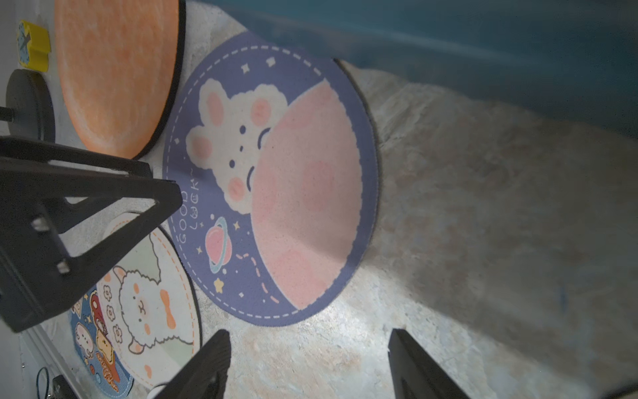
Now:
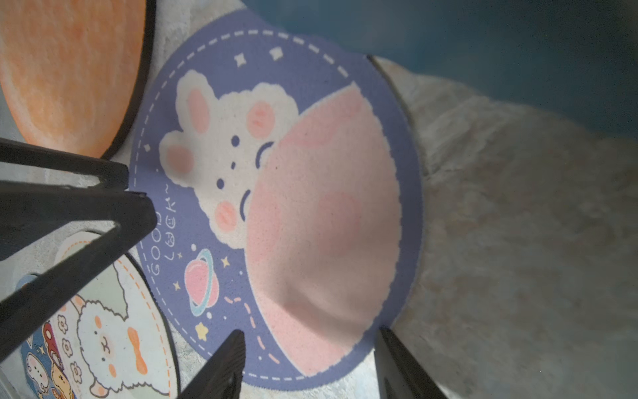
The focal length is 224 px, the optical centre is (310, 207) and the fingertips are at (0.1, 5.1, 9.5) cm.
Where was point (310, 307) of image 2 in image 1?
[301, 252]
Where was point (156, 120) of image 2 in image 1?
[184, 118]
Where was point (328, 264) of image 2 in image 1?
[312, 217]
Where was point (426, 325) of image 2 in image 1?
[386, 259]
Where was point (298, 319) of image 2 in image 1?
[293, 263]
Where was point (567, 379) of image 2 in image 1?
[486, 289]
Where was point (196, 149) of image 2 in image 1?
[214, 138]
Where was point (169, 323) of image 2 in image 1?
[193, 283]
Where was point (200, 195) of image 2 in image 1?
[216, 174]
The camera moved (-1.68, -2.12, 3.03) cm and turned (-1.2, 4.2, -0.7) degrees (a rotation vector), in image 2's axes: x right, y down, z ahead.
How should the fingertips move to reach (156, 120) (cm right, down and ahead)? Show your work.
Same point in image 1: (184, 118)
Lens distortion: small
With the camera's turn undone = (184, 118) rotated by (1.2, -4.2, 0.7) degrees = (161, 107)
Shift in y = 107 - 120 = -13 px
Pixels from centre = 107 - 207 = -100 px
Depth = (focal length × move down - pixels from centre × move ahead) / shift = (224 × (-2.12) - (-100) × 3.03) / (-13) = (-474.88 - (-303)) / (-13) = -171.88 / (-13) = 13.2 cm
Right of the camera ≈ -9.1 cm
Down from the camera ≈ -4.8 cm
Offset = (right, down, depth) - fingertips = (-9.1, -4.8, 13.2) - (0.1, 5.1, 9.5) = (-9.2, -9.9, 3.7) cm
Between the fingers? no
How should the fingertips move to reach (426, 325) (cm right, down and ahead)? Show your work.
Same point in image 1: (386, 259)
Lens distortion: small
With the camera's turn undone = (386, 259) rotated by (1.2, -4.2, 0.7) degrees = (367, 254)
Shift in y = 254 - 325 = -71 px
Pixels from centre = 254 - 207 = 47 px
Depth = (focal length × move down - pixels from centre × move ahead) / shift = (224 × (-2.12) - 47 × 3.03) / (-71) = (-474.88 - 142.41) / (-71) = -617.29 / (-71) = 8.7 cm
Right of the camera ≈ 4.5 cm
Down from the camera ≈ 4.3 cm
Offset = (right, down, depth) - fingertips = (4.5, 4.3, 8.7) - (0.1, 5.1, 9.5) = (4.4, -0.8, -0.8) cm
Between the fingers? maybe
